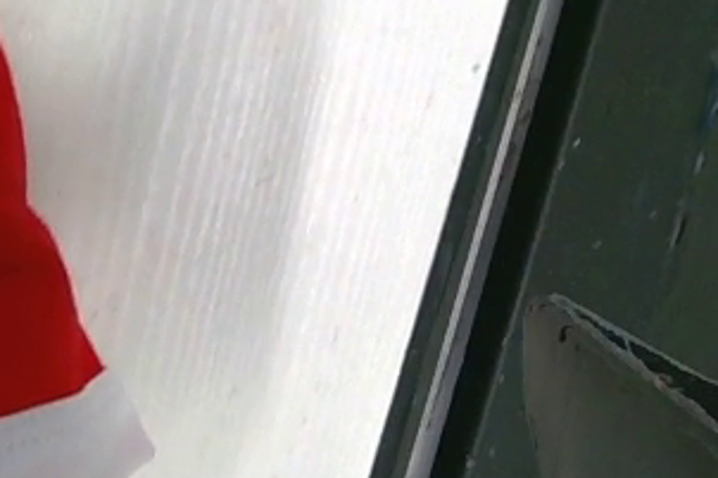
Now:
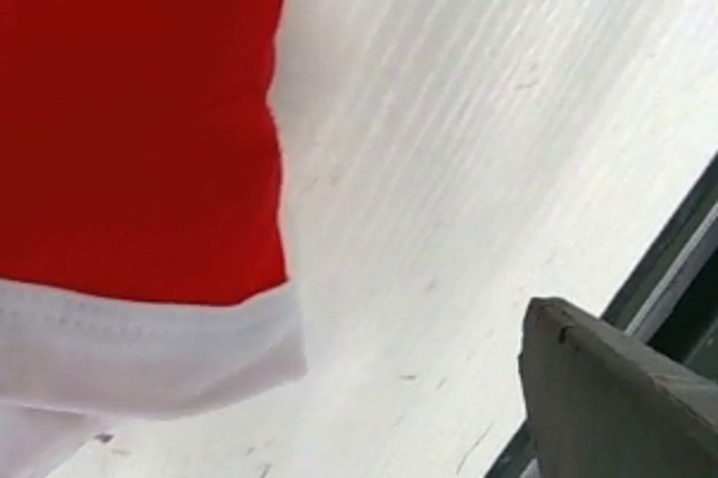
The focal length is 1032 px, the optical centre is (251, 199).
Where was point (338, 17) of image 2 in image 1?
[77, 154]
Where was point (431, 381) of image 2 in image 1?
out of view
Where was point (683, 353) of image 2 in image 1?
[482, 395]
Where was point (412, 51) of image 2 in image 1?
[153, 170]
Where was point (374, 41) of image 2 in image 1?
[116, 169]
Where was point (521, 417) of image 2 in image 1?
out of view
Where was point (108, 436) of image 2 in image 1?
out of view
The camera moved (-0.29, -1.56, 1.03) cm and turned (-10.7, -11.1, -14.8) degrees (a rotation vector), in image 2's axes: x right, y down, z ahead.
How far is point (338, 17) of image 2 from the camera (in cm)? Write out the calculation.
Same point in image 1: (77, 154)
Lens distortion: small
Without the rotation = (77, 154) rotated by (10.7, 11.1, 14.8) degrees = (318, -58)
Shift in y = -58 - 17 = -75 px
Pixels from centre = -58 - 199 = -257 px
Depth = (focal length * move down - pixels from centre * move ahead) / shift = (1032 * (-1.56) - (-257) * 1.03) / (-75) = (-1609.92 - (-264.71)) / (-75) = -1345.21 / (-75) = 17.9 cm
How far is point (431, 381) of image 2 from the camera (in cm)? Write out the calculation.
Same point in image 1: out of view, so can't triangulate
Depth by eye ~ 23.8 cm
